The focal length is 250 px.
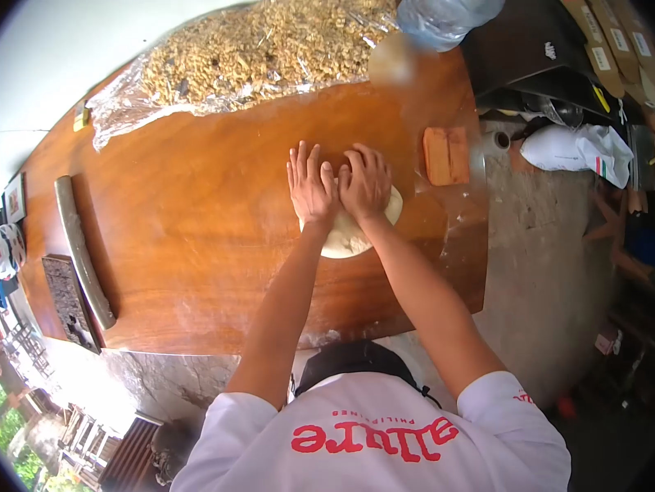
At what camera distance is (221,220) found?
20.87 inches

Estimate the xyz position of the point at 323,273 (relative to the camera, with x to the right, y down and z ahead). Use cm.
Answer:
(-0.9, 6.3, 58.3)

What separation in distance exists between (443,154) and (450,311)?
350 millimetres

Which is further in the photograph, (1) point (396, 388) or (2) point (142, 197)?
(2) point (142, 197)

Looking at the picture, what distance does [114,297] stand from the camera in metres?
0.572

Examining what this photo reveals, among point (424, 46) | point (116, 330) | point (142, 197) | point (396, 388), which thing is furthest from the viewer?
point (116, 330)

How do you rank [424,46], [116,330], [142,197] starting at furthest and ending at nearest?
[116,330]
[142,197]
[424,46]

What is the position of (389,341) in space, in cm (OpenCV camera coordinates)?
(16.5, 25.4, 62.1)

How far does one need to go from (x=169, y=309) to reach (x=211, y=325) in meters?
0.134

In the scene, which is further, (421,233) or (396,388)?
(421,233)

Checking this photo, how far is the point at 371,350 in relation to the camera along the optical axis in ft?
1.719

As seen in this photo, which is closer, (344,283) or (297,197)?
(297,197)

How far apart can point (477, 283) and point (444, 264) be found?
0.130 m

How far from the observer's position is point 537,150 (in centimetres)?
106.5

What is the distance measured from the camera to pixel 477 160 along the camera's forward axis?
0.513 meters

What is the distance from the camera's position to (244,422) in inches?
8.00

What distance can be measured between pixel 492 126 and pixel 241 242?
151.6cm

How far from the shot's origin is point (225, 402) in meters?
0.225

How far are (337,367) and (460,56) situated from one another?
2.576 ft

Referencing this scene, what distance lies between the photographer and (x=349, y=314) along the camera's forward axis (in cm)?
60.9

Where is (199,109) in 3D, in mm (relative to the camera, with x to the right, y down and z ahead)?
(-280, -297, 442)

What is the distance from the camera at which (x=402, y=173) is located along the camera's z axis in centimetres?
52.3

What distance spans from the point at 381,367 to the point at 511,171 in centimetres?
148.4
